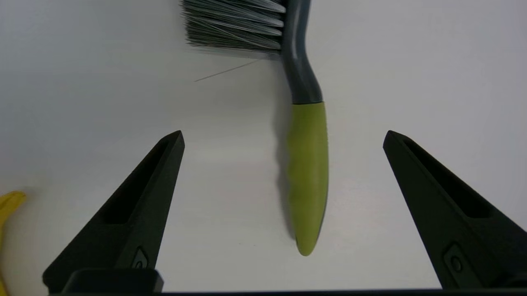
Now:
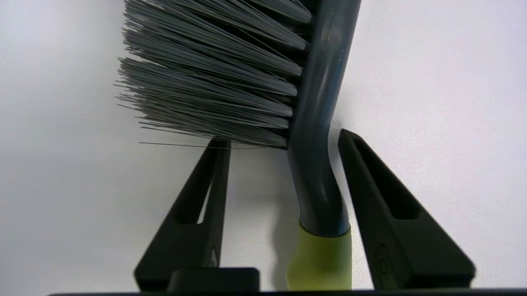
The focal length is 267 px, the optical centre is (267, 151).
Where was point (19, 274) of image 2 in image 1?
[96, 165]
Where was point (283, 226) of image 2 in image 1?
[281, 116]
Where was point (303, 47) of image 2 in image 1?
out of view
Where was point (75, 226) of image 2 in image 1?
[134, 126]
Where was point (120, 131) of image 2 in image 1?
[162, 54]
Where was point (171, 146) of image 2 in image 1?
[199, 62]
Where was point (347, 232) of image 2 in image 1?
[323, 106]
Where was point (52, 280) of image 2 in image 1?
[120, 168]
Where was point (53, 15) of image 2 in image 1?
out of view
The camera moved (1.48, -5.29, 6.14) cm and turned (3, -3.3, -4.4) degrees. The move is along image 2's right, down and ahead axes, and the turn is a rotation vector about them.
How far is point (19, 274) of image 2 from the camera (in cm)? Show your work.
Match in image 1: (96, 165)
Lens distortion: small
With the camera's turn undone = (96, 165) rotated by (-3, 3.3, 4.4) degrees = (115, 166)
Parallax in y = 166 − 274 = -108 px
Pixels from centre = 166 − 151 = 15 px
Depth = (focal length × move down − pixels from centre × move ahead) / parallax = (267 × (-5.29) − 15 × 6.14) / (-108) = (-1412.43 − 92.1) / (-108) = -1504.53 / (-108) = 13.9 cm
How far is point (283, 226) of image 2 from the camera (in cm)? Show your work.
Match in image 1: (281, 116)
Lens distortion: small
With the camera's turn undone = (281, 116) rotated by (-3, 3.3, 4.4) degrees = (298, 132)
Parallax in y = 132 − 226 = -94 px
Pixels from centre = 132 − 151 = -19 px
Depth = (focal length × move down − pixels from centre × move ahead) / parallax = (267 × (-5.29) − (-19) × 6.14) / (-94) = (-1412.43 − (-116.66)) / (-94) = -1295.77 / (-94) = 13.8 cm
